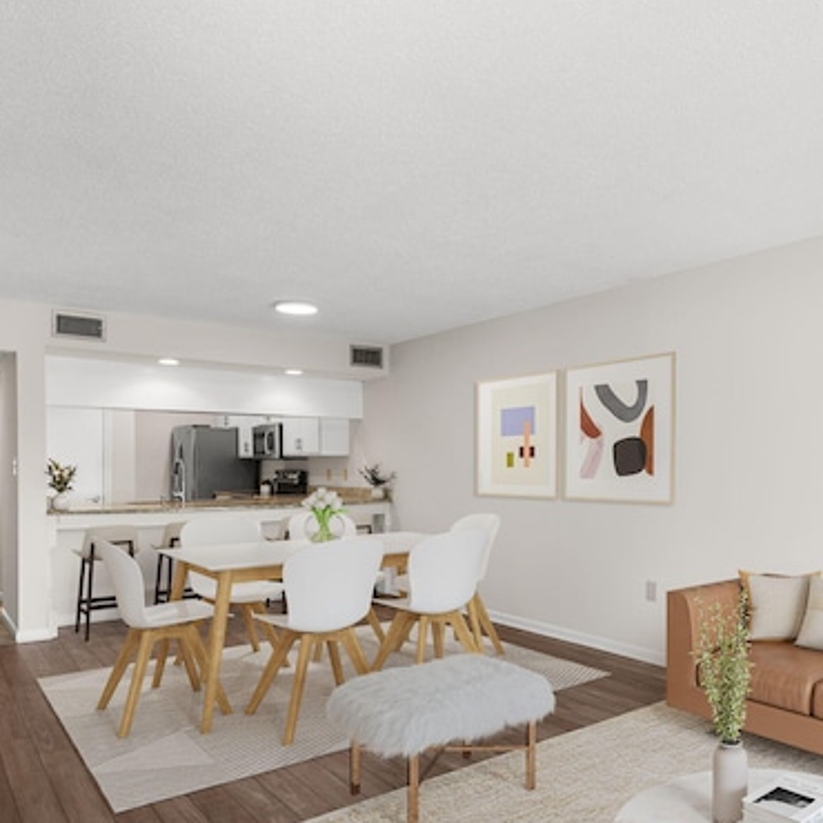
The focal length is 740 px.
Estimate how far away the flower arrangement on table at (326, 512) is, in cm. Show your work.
Opposite edges: (321, 488), (321, 542)
Real size ~ 31.9 cm
Apparent size = 542 - 488 = 54 px
Distance from the camera = focal length * real size / apparent size = 740 * 31.9 / 54 = 437.1 cm
